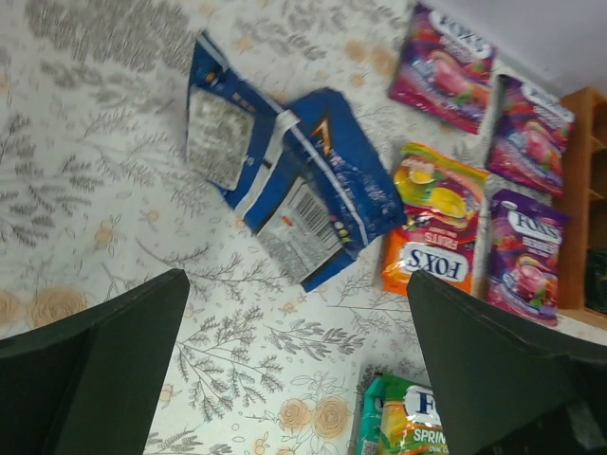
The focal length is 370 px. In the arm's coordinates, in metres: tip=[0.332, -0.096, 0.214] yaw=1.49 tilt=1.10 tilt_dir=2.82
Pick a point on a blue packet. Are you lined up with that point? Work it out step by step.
Blue packet: at (296, 168)
Going straight down, the gripper lands at: (202, 287)
Offset right in the image ≈ 0.041 m
Offset up in the image ≈ 0.083 m
Image right, in the arm's axes = (cos(yaw), sin(yaw)) = (cos(1.49), sin(1.49)) = (0.081, 0.997)
Image up, in the arm's axes = (-sin(yaw), cos(yaw)) = (-0.997, 0.081)
Move = offset right × image right + offset up × image up = 0.041 × (0.081, 0.997) + 0.083 × (-0.997, 0.081) = (-0.079, 0.048) m
Goal = tip + move = (0.332, -0.096) + (-0.079, 0.048) = (0.253, -0.048) m
Length of the move = √((-0.079)² + 0.048²) = 0.092 m
Lined up (within 0.02 m)? 0.092 ≥ 0.02, so no
